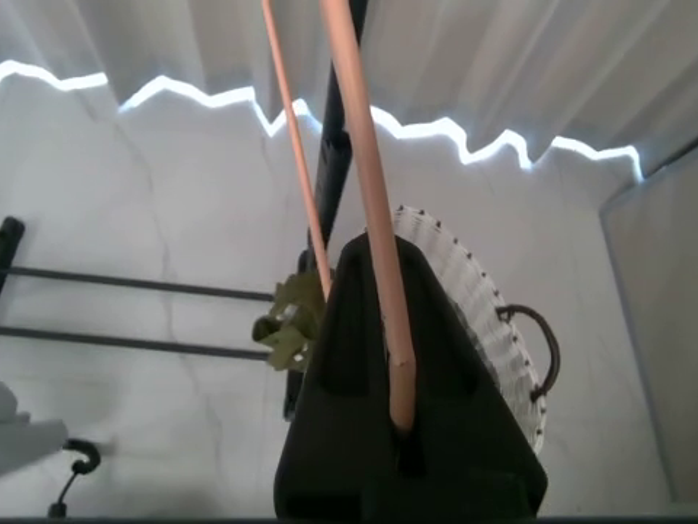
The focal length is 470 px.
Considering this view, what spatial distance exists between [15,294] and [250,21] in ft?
2.765

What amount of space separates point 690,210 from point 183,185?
1.268 m

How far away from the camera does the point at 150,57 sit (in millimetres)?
1209

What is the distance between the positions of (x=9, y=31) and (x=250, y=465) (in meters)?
1.225

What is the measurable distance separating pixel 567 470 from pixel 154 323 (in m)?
1.032

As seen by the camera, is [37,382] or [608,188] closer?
[37,382]

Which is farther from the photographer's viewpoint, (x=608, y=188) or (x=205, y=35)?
(x=608, y=188)

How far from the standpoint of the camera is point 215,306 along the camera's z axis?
44.03 inches

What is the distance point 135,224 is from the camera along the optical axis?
3.823ft

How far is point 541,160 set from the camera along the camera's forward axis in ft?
4.696

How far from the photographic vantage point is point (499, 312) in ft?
2.410

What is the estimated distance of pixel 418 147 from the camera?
138.2 cm

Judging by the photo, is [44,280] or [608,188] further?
[608,188]

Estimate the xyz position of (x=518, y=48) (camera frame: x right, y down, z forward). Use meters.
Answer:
(0.393, -0.496, 1.090)

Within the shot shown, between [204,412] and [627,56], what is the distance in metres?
1.260

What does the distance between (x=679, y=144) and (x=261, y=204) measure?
1.147 meters

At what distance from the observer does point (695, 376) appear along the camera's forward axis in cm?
108.8

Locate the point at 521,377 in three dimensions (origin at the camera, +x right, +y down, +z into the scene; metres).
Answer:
(0.264, 0.178, 0.722)

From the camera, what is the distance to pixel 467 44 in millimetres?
1113

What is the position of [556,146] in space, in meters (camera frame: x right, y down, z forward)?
(0.630, -0.352, 1.432)

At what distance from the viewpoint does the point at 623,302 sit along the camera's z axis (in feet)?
4.259
